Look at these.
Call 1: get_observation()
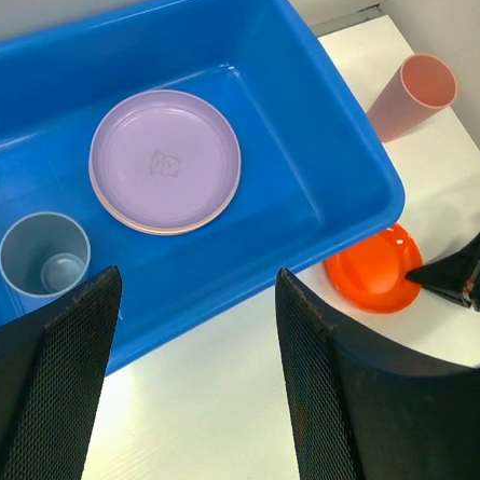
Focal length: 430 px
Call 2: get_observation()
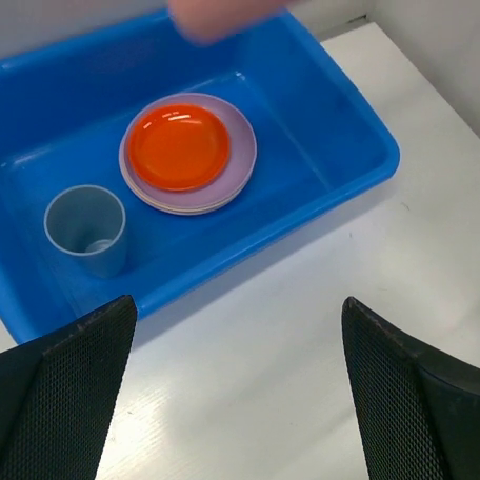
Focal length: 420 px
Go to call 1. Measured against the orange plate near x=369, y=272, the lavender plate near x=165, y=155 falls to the left in the image.
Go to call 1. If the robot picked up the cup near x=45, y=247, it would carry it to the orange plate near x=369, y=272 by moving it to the right in the frame.
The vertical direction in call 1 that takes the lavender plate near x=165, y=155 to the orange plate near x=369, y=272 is down.
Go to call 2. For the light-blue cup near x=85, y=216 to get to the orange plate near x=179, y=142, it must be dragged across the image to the right.
